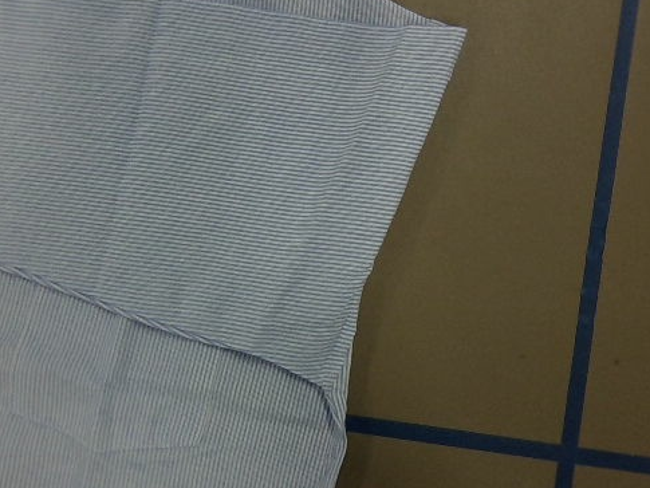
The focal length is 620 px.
**Camera-to-point at 400,74 range? (Unit: cm) Just the number.**
35.7

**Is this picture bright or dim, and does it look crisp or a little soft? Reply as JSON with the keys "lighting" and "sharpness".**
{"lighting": "dim", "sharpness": "a little soft"}

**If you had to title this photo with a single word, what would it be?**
Stripes

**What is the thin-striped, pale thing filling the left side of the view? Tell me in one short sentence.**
It is a piece of striped fabric, probably a shirt.

